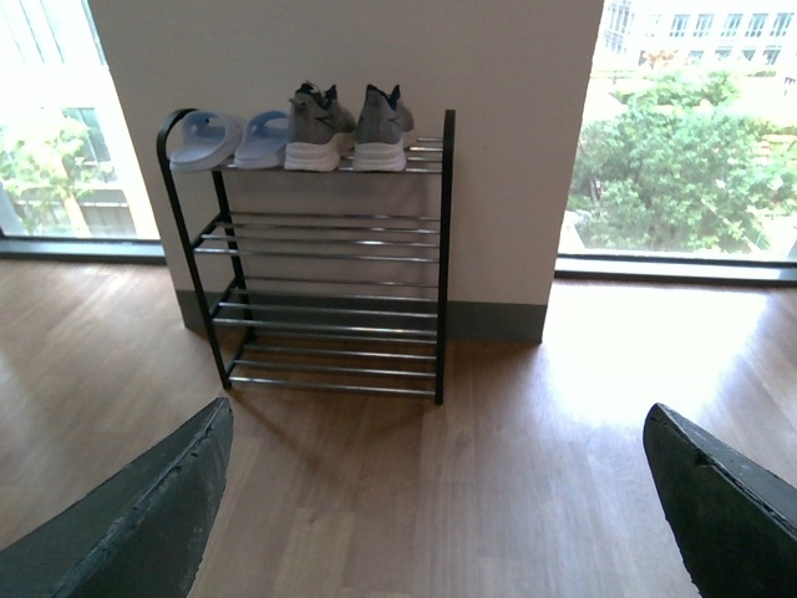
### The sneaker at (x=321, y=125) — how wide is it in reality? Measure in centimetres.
roughly 10.4 cm

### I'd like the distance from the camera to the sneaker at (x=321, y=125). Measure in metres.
Maybe 0.788 m.

